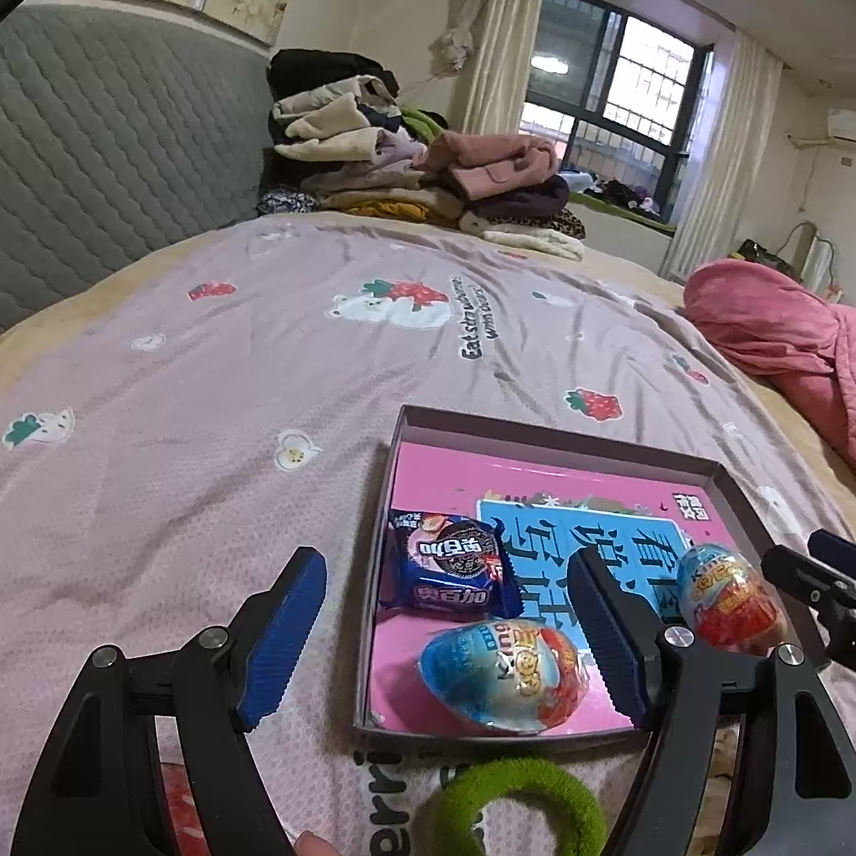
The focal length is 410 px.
Q1. Estimate the blue cookie pack's real width, not how big it looks in the image.
A1. approximately 6.7cm

Q2. If you measured straight from the bedspread at (120,494) to the blue cookie pack at (448,564) with a ruler, what would you get?
A2. approximately 20.7cm

Q3. Along the viewing direction, how far away is the pink quilt at (745,304)?
A3. approximately 68.1cm

